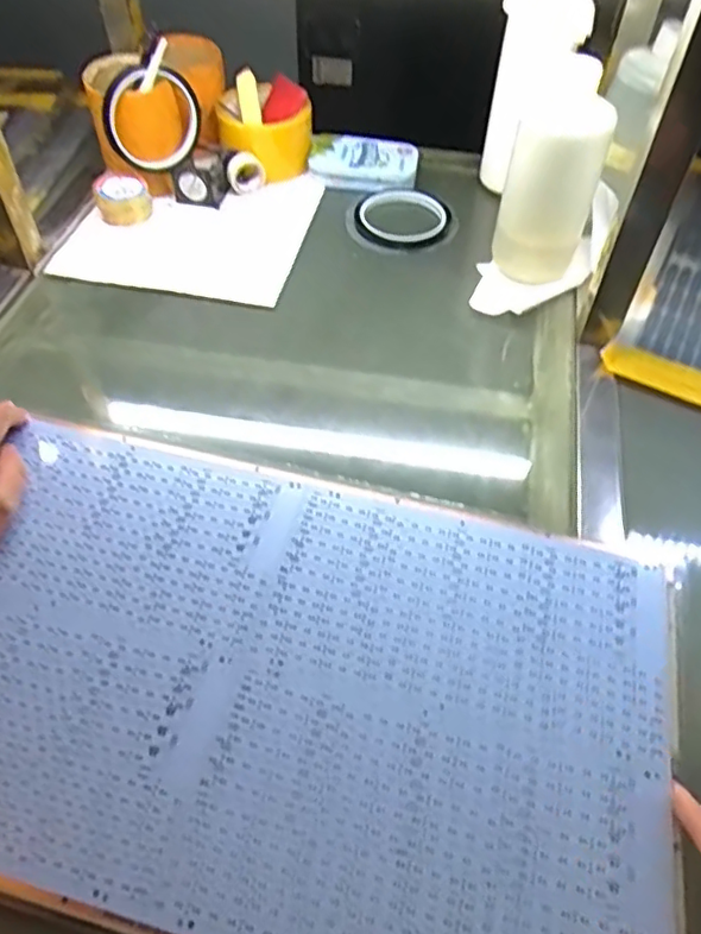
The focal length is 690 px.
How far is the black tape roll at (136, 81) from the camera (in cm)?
61.8
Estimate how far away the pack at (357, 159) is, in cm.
69.3
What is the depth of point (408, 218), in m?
0.646
